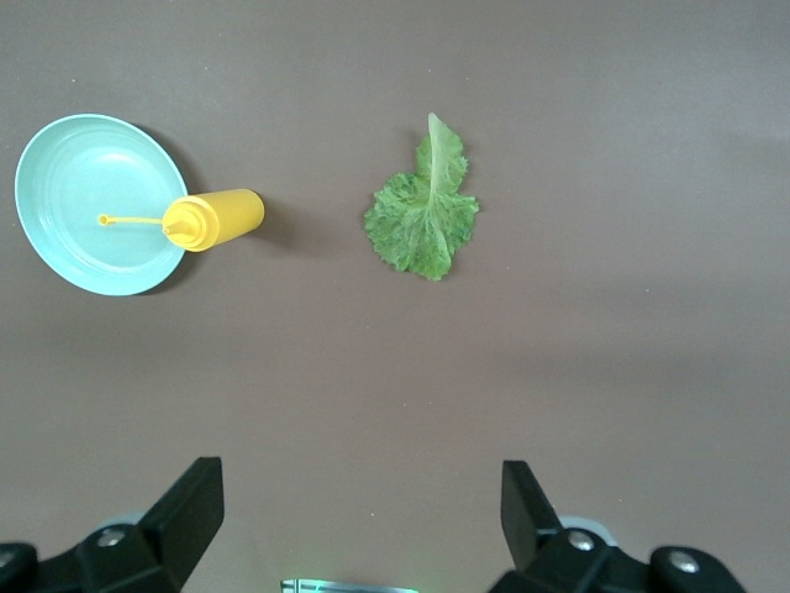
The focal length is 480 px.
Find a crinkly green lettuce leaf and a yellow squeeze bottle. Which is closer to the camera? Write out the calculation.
Crinkly green lettuce leaf: at (425, 218), depth ≈ 52.2 cm
Yellow squeeze bottle: at (215, 220), depth ≈ 41.3 cm
Compare the depths: 41.3 < 52.2
Closer: yellow squeeze bottle
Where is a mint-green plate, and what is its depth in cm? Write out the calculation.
Location: (85, 205)
Endpoints: (96, 293), (103, 114)
Size in the image = √((103 - 96)² + (293 - 114)²) = 179 px
True size ≈ 20.0 cm
Distance = focal length × true size / size in the image = 480 × 20.0 / 179 = 53.6 cm
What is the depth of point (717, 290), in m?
0.54
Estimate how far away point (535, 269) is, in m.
0.55
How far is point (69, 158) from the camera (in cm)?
52.8
